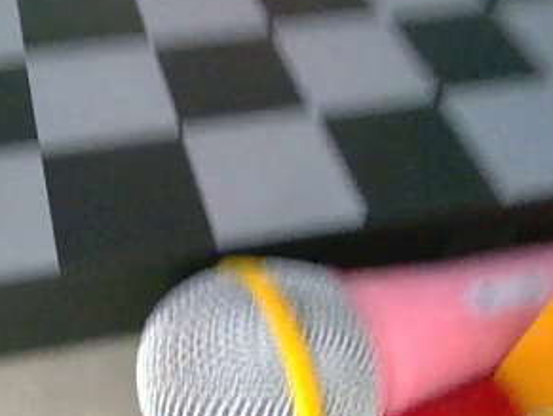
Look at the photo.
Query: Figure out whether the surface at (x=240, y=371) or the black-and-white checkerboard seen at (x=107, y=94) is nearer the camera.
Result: the surface at (x=240, y=371)
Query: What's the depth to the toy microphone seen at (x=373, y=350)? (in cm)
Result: roughly 17.3cm
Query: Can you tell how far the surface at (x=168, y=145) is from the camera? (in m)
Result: roughly 0.205m
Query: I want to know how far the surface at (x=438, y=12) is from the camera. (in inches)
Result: roughly 10.3in
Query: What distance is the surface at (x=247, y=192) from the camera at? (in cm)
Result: roughly 19.9cm
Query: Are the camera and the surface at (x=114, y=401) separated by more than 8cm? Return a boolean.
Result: true
